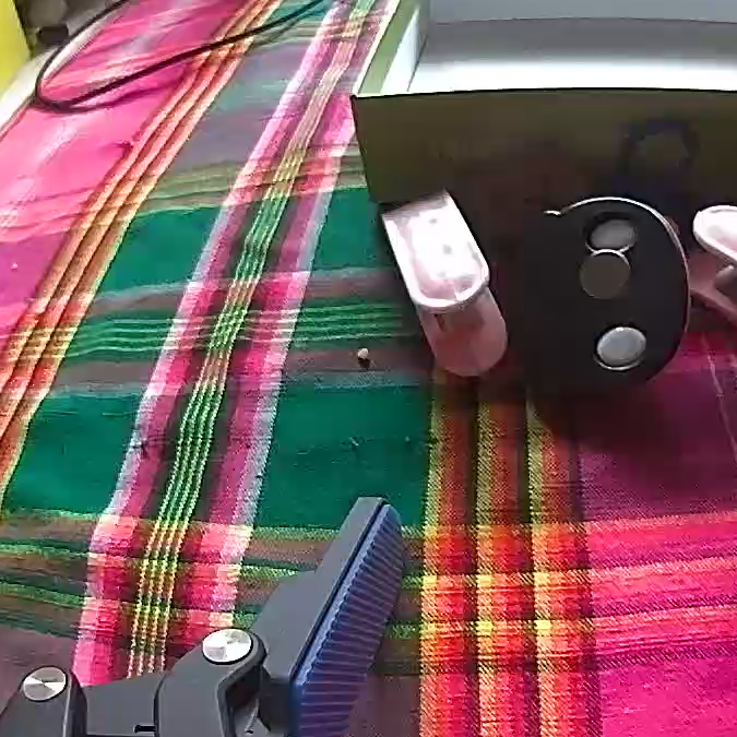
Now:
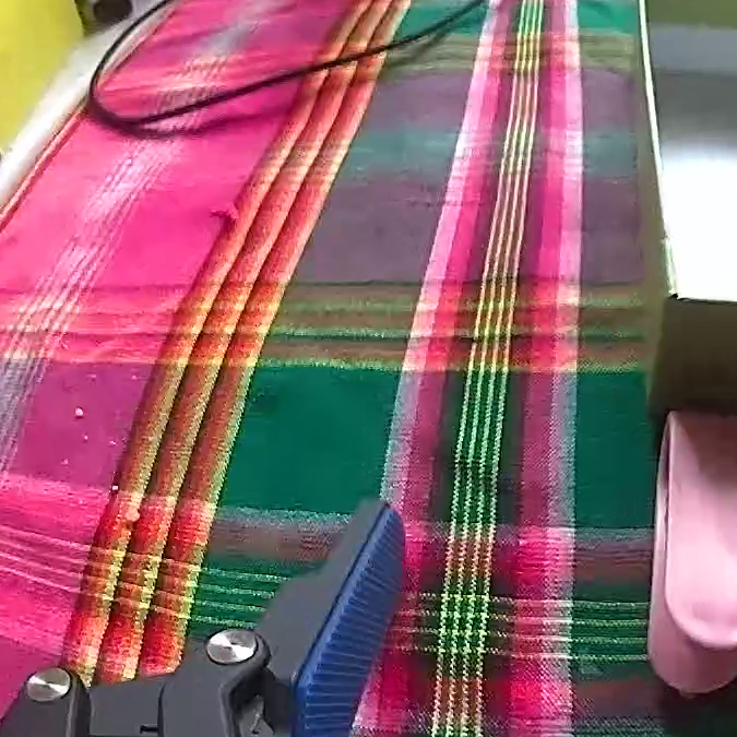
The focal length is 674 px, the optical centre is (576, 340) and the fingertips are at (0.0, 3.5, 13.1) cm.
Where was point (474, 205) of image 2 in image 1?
[291, 116]
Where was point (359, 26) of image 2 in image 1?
[237, 24]
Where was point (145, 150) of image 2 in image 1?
[75, 119]
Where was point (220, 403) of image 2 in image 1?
[107, 241]
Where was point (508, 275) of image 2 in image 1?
[301, 148]
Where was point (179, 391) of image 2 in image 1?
[82, 241]
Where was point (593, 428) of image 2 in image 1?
[337, 216]
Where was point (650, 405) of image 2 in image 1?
[370, 194]
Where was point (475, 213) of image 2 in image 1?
[291, 120]
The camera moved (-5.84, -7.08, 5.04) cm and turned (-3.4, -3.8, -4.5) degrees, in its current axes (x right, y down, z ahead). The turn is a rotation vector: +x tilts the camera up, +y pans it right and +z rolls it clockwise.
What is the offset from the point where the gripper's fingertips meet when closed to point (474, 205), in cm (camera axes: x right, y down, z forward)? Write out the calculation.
In image 1: (291, 116)
Lens distortion: too large to triangulate
Depth ~ 18.3 cm
Right of the camera = (x - centre x) * depth / focal length = (474 - 576) * 18.3 / 674 = -2.8 cm
Down from the camera = (y - centre y) * depth / focal length = (205 - 340) * 18.3 / 674 = -3.7 cm
From the fingertips = (right, down, depth) - fingertips = (-2.8, -3.7, 18.3) - (0.0, 3.5, 13.1) = (-2.8, -7.2, 5.2) cm
Between the fingers? no
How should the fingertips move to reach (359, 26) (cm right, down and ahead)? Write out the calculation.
In image 1: (237, 24)
Lens distortion: too large to triangulate
Depth ~ 25.8 cm
Right of the camera ~ -9.4 cm
Down from the camera ~ -13.6 cm
From the fingertips = (right, down, depth) - fingertips = (-9.4, -13.6, 25.8) - (0.0, 3.5, 13.1) = (-9.4, -17.1, 12.7) cm
Between the fingers? no
